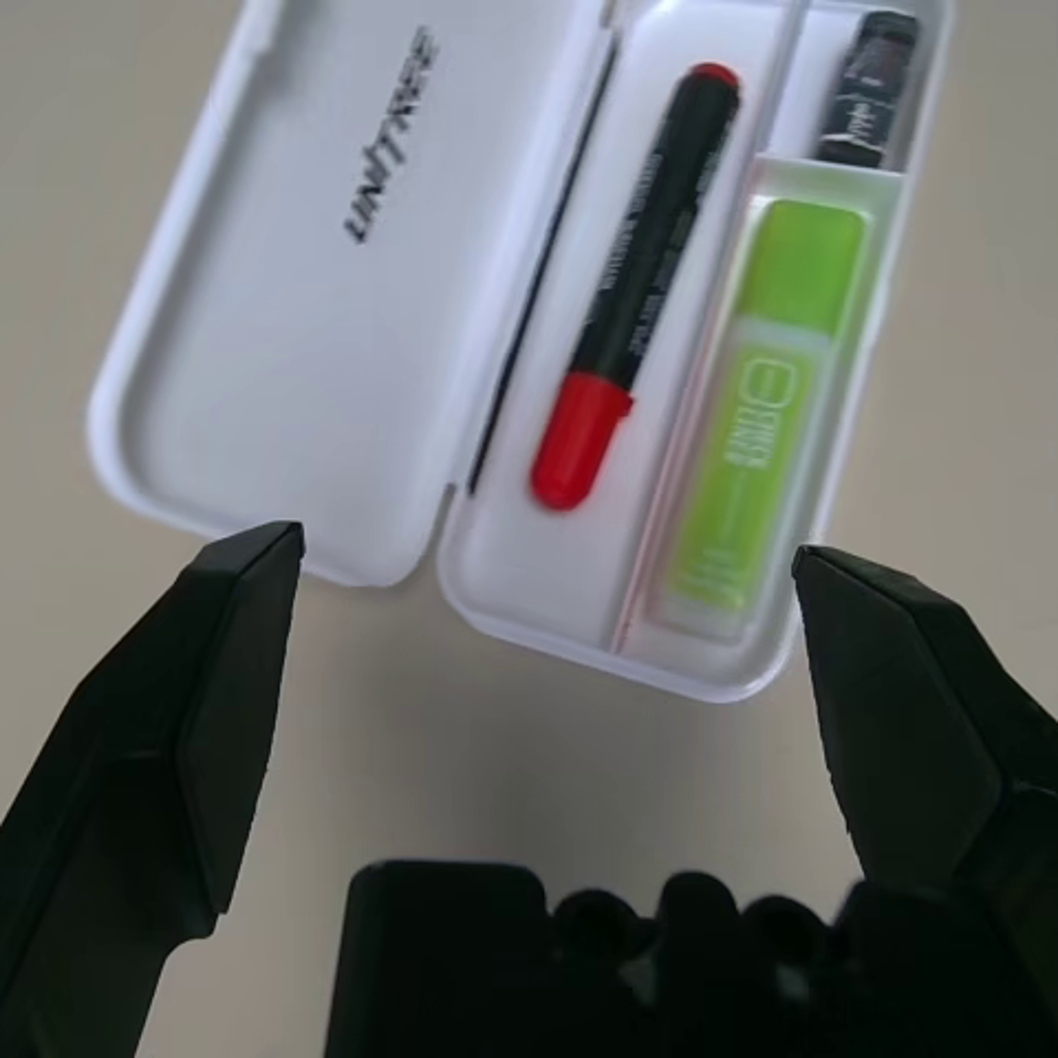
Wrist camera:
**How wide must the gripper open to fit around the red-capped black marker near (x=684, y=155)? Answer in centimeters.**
1.6

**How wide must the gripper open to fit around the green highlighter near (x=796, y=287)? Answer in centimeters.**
2.2

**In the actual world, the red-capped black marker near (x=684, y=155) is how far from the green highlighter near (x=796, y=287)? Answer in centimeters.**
4.5

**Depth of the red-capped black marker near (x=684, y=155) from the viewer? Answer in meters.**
0.219

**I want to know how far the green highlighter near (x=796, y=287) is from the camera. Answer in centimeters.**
21.0

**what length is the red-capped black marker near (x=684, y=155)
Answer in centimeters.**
12.2

